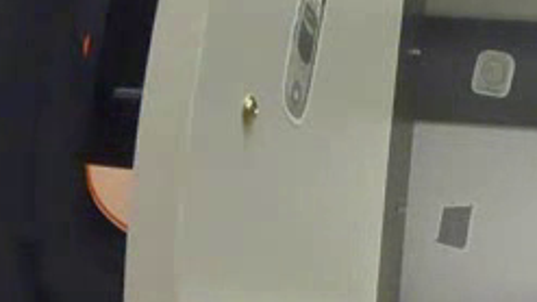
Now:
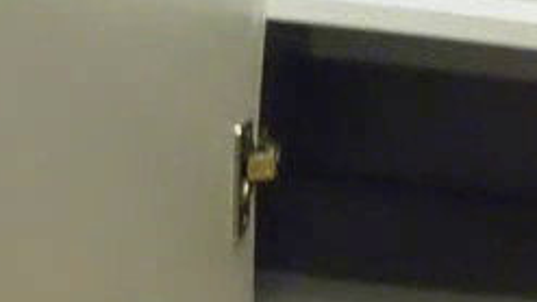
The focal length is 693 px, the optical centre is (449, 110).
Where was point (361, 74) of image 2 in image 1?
out of view
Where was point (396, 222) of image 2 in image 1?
out of view
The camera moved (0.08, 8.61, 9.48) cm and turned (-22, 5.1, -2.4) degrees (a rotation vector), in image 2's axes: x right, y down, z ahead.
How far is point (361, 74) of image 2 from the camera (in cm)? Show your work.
Same point in image 1: out of view, so can't triangulate
Estimated depth ≈ 61.6 cm
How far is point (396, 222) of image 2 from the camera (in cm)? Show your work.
Same point in image 1: out of view, so can't triangulate
Estimated depth ≈ 53.2 cm
